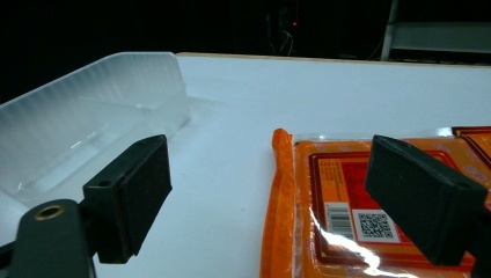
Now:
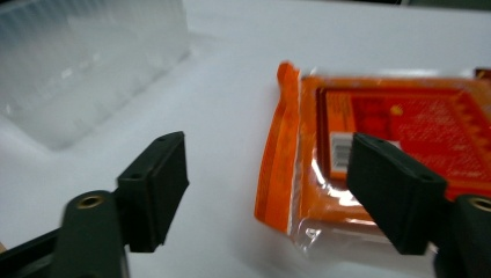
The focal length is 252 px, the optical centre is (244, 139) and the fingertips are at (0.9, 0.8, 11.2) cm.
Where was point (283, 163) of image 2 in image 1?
[282, 235]
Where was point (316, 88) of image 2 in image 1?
[309, 154]
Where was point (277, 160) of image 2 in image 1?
[277, 233]
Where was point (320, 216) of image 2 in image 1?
out of view
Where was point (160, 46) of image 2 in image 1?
[163, 117]
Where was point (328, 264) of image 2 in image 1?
out of view
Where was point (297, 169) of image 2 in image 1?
[296, 241]
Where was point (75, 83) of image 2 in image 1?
[84, 154]
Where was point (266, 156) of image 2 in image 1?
[267, 230]
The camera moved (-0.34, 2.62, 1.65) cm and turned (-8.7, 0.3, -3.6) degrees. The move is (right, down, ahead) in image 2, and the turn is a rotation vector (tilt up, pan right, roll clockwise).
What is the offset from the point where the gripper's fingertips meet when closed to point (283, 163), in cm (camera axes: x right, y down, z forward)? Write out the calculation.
Same point in image 1: (282, 235)
Lens distortion: small
Corrected for the turn = (282, 235) rotated by (8.7, -0.3, 3.6) degrees = (274, 195)
Shift in y = 195 - 163 = 32 px
Pixels from centre = 195 - 139 = 56 px
Depth = (focal length · move down - pixels from centre · move ahead) / shift = (252 · 2.62 - 56 · 1.65) / 32 = (660.24 - 92.4) / 32 = 567.84 / 32 = 17.7 cm
Right of the camera = (x - centre x) · depth / focal length = (283 - 244) · 17.7 / 252 = 2.7 cm
Down from the camera = (y - centre y) · depth / focal length = (163 - 139) · 17.7 / 252 = 1.7 cm
From the fingertips = (right, down, depth) - fingertips = (2.7, 1.7, 17.7) - (0.9, 0.8, 11.2) = (1.8, 0.9, 6.5) cm
Between the fingers? no
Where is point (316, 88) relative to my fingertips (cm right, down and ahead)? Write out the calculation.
Same point in image 1: (309, 154)
Lens distortion: small
Corrected for the turn = (309, 154) rotated by (8.7, -0.3, 3.6) degrees = (308, 120)
Shift in y = 120 - 88 = 32 px
Pixels from centre = 120 - 139 = -19 px
Depth = (focal length · move down - pixels from centre · move ahead) / shift = (252 · 2.62 - (-19) · 1.65) / 32 = (660.24 - (-31.35)) / 32 = 691.59 / 32 = 21.6 cm
Right of the camera = (x - centre x) · depth / focal length = (316 - 244) · 21.6 / 252 = 6.2 cm
Down from the camera = (y - centre y) · depth / focal length = (88 - 139) · 21.6 / 252 = -4.4 cm
From the fingertips = (right, down, depth) - fingertips = (6.2, -4.4, 21.6) - (0.9, 0.8, 11.2) = (5.3, -5.2, 10.4) cm
Between the fingers? no
